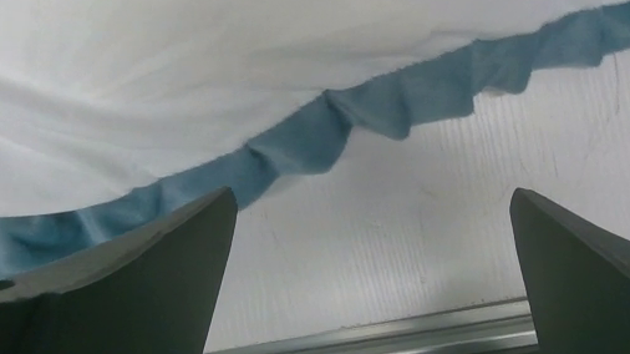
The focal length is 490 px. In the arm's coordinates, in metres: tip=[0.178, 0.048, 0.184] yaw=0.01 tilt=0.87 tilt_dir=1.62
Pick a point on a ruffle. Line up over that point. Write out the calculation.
Ruffle: at (385, 109)
Going straight down, the gripper lands at: (382, 170)
Gap right in the image ≈ 0.002 m
Gap up in the image ≈ 0.039 m
Image right, in the arm's axes = (cos(yaw), sin(yaw)) = (cos(0.01), sin(0.01)) = (1.000, 0.010)
Image up, in the arm's axes = (-sin(yaw), cos(yaw)) = (-0.010, 1.000)
Move = gap right · image right + gap up · image up = 0.002 · (1.000, 0.010) + 0.039 · (-0.010, 1.000) = (0.002, 0.039) m
Target = tip + move = (0.178, 0.048) + (0.002, 0.039) = (0.180, 0.087) m
Distance to move = √(0.002² + 0.039²) = 0.039 m
Lined up before the move (within 0.02 m)? 0.039 ≥ 0.02, so no
